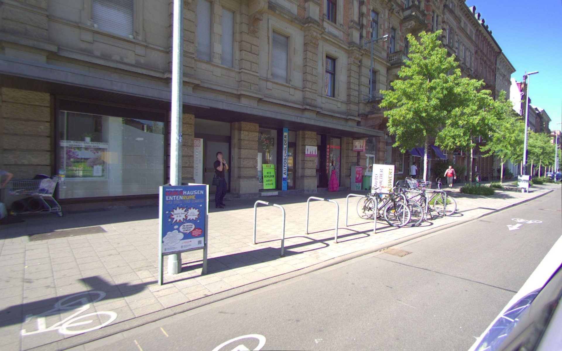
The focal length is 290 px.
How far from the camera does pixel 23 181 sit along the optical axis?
274 inches

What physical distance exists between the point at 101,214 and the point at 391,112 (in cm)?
1172

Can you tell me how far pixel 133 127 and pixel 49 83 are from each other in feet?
26.3

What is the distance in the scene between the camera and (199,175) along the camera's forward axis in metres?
11.3

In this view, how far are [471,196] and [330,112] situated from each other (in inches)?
343

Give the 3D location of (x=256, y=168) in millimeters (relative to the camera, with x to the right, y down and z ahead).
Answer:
(-887, -138, 12546)

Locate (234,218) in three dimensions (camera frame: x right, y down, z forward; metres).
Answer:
(-1.16, 1.20, 7.92)

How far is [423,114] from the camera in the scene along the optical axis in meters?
13.0

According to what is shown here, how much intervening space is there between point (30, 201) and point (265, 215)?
5.78 meters

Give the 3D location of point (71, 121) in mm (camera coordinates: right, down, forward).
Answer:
(-9799, -2339, 13868)

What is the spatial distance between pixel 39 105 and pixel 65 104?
1.83ft

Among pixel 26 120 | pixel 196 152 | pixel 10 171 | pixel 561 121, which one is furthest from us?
pixel 561 121

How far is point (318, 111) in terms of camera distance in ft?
51.2

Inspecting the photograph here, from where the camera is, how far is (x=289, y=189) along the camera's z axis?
14.1 meters

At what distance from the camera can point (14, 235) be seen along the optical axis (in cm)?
553

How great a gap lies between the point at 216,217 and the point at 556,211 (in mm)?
13165

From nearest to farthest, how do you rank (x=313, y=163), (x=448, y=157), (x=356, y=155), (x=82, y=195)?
(x=82, y=195), (x=313, y=163), (x=356, y=155), (x=448, y=157)

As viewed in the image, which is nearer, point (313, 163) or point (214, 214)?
point (214, 214)

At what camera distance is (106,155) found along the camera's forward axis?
8.94 m

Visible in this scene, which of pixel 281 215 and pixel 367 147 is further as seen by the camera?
pixel 367 147

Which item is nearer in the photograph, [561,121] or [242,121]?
[242,121]

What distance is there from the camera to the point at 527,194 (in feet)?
61.5

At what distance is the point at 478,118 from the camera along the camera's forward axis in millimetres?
17582
